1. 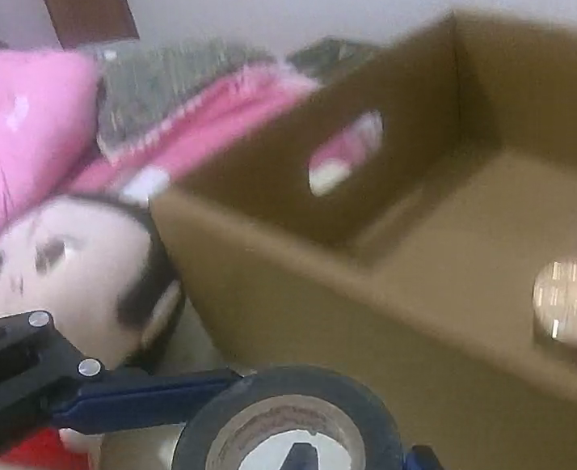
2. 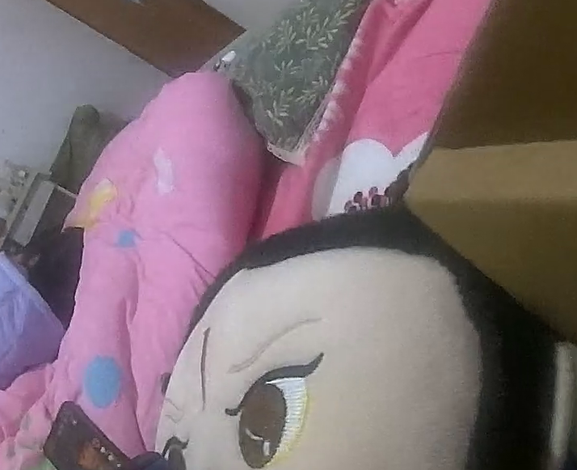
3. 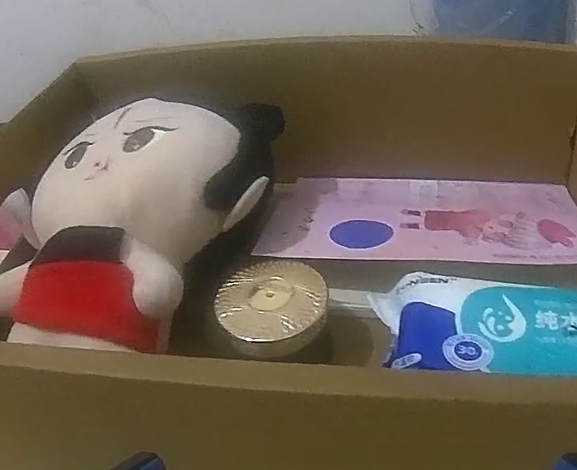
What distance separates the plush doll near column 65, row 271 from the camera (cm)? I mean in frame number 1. 31 centimeters
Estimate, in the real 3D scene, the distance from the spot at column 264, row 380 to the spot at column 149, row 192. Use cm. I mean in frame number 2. 63 centimeters
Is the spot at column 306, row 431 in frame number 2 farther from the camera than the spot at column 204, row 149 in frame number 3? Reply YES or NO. NO
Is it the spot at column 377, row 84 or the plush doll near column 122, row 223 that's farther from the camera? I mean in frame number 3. the spot at column 377, row 84
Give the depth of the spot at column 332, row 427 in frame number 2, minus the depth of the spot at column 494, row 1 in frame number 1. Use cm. -119 centimeters
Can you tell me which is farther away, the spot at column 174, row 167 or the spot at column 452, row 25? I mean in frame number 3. the spot at column 452, row 25
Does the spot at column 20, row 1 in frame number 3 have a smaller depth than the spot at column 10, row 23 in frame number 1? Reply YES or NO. YES
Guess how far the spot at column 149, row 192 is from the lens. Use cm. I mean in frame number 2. 74 centimeters
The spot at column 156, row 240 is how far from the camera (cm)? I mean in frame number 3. 28 centimeters
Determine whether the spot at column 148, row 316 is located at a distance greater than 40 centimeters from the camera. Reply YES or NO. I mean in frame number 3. NO
